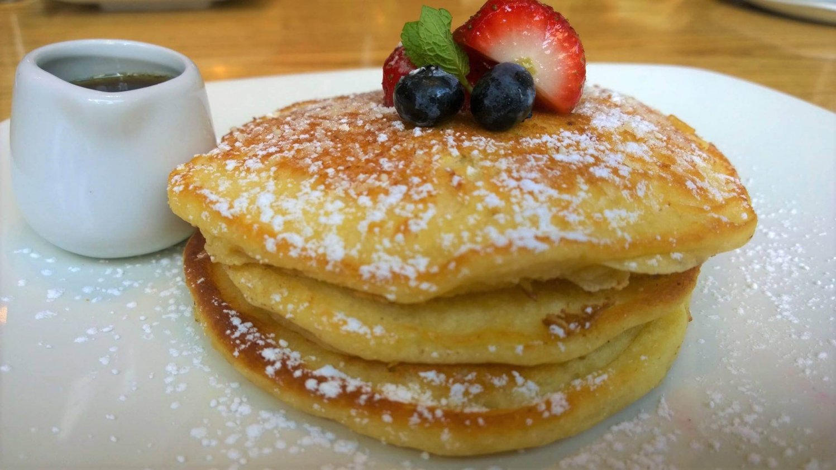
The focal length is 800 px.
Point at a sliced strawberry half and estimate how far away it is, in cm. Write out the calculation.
Location: (395, 73)
Edges: (385, 104), (403, 46)
Span in the image = √((403 − 385)² + (104 − 46)²) = 61 px
True span ≈ 1.6 cm
Distance from the camera = focal length × true span ÷ span in the image = 800 × 1.6 ÷ 61 = 21.0 cm
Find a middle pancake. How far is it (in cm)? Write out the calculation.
Location: (465, 317)
Edges: (247, 300), (686, 303)
Span in the image = √((686 − 247)² + (303 − 300)²) = 439 px
True span ≈ 9.3 cm
Distance from the camera = focal length × true span ÷ span in the image = 800 × 9.3 ÷ 439 = 16.9 cm
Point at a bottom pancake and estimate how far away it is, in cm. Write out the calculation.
Location: (430, 389)
Edges: (213, 343), (656, 384)
Span in the image = √((656 − 213)² + (384 − 343)²) = 445 px
True span ≈ 9.6 cm
Distance from the camera = focal length × true span ÷ span in the image = 800 × 9.6 ÷ 445 = 17.3 cm
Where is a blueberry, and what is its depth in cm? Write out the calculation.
Location: (428, 96)
Edges: (395, 101), (464, 91)
Span in the image = √((464 − 395)² + (101 − 91)²) = 70 px
True span ≈ 1.6 cm
Distance from the camera = focal length × true span ÷ span in the image = 800 × 1.6 ÷ 70 = 18.3 cm
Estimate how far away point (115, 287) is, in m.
0.214
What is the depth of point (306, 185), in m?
0.178
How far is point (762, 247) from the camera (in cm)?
23.5
